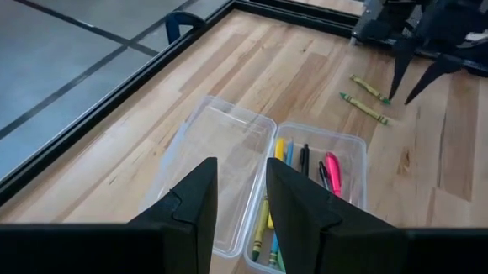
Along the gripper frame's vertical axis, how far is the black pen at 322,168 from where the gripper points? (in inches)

Down: 5.6in.

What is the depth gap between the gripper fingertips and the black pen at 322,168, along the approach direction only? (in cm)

26.3cm.

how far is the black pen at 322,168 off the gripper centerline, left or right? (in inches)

Right: 5.5in.

